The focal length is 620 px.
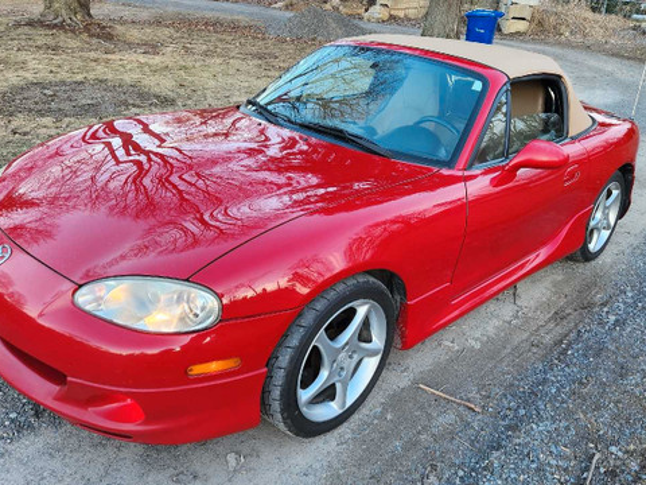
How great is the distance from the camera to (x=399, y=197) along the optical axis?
2.59 m

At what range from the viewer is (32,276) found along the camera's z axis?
2.18 m

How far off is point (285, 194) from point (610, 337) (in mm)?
2189

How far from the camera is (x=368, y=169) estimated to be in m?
2.77

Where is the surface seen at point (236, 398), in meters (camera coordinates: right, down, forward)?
(-0.31, 0.55, 2.22)

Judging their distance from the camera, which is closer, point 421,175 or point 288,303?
point 288,303

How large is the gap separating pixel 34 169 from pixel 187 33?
39.5 feet

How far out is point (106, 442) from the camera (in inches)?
99.2

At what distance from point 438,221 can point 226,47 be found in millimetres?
10573

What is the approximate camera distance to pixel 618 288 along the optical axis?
13.3 ft

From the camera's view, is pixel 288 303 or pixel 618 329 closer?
pixel 288 303

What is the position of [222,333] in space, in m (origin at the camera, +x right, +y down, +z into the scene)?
(-0.33, 0.30, 2.08)

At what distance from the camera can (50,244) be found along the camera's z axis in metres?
2.26

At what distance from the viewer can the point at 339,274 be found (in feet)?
7.58

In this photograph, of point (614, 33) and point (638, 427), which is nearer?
point (638, 427)

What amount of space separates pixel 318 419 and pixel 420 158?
1289mm

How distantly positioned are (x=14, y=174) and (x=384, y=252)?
1720 mm

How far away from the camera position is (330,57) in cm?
374

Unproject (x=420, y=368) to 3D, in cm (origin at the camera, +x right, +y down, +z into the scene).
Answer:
(50, 64, 311)

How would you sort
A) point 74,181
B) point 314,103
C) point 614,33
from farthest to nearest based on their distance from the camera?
point 614,33, point 314,103, point 74,181

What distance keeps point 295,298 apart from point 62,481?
1.11 m

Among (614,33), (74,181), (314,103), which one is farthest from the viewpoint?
(614,33)

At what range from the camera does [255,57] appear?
37.7ft
